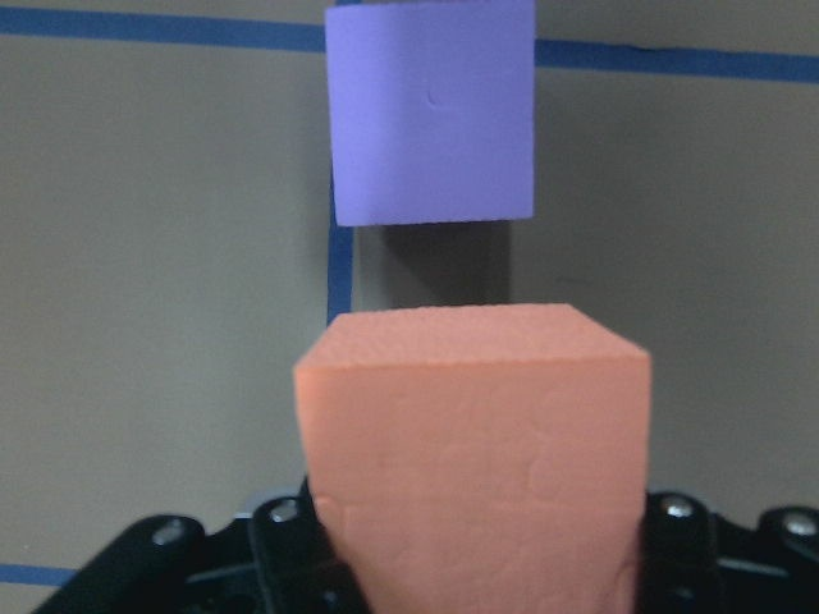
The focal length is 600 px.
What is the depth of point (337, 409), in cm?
9.9
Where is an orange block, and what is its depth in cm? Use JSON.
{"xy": [476, 435], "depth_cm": 10.0}
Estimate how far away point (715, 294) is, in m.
0.244
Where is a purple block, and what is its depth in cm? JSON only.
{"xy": [430, 77], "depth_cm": 16.8}
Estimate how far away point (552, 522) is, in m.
0.104
